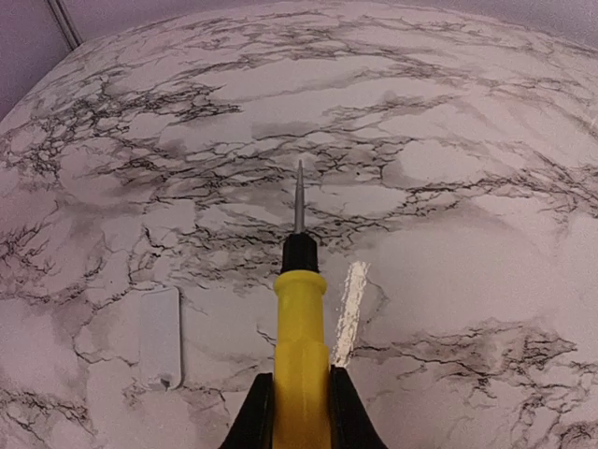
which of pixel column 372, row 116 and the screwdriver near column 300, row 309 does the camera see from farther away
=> I'd go with pixel column 372, row 116.
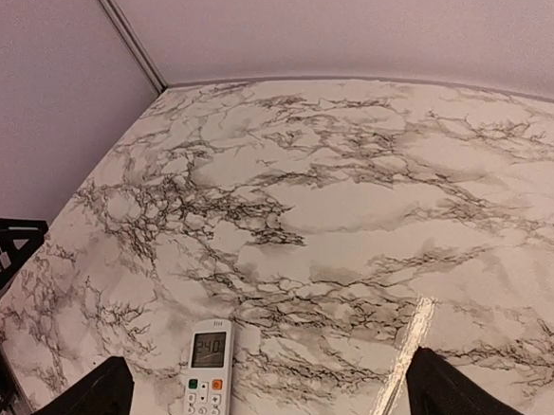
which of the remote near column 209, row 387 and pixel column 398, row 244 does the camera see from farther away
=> I'd go with pixel column 398, row 244.
